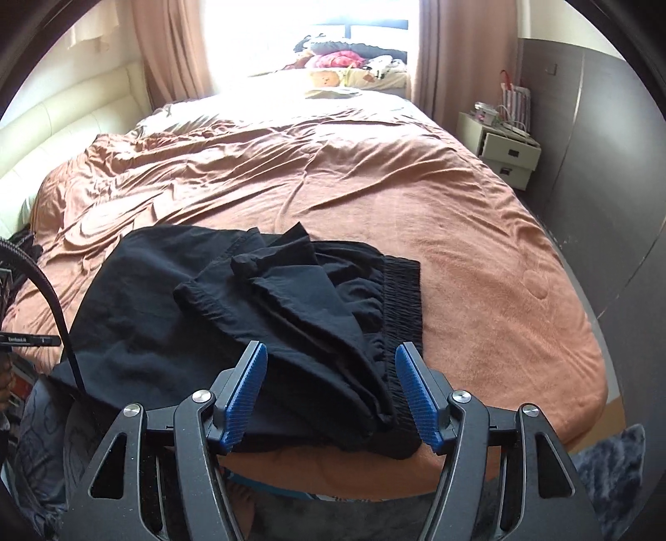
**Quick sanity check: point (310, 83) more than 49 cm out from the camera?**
yes

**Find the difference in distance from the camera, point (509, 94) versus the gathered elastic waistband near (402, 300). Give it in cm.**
69.8 cm

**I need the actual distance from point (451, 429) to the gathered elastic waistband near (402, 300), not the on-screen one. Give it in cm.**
20.3 cm

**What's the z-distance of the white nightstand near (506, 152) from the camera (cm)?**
104.1 cm

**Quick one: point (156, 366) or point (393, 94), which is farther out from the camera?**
point (393, 94)

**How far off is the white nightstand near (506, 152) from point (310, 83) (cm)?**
117.2 cm

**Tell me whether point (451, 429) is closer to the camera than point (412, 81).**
yes

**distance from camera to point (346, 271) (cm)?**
29.0 cm

